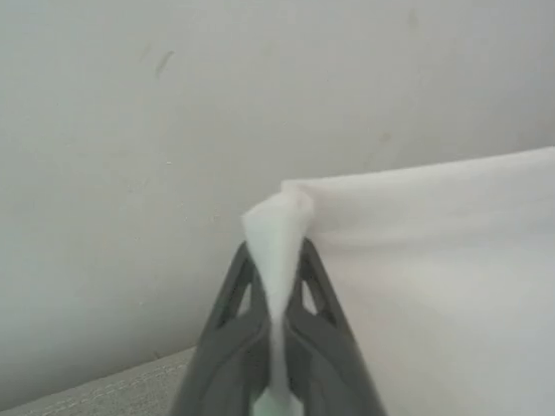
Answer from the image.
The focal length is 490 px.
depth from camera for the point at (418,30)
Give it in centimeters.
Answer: 31.6
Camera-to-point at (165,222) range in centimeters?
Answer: 34.7
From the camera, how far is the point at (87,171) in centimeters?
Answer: 30.3
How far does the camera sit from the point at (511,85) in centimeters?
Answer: 37.1
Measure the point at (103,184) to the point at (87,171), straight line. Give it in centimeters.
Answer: 1.3
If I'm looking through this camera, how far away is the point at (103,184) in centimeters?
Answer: 31.2
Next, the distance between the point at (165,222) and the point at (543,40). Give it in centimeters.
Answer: 30.3
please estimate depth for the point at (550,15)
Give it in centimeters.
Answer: 34.2
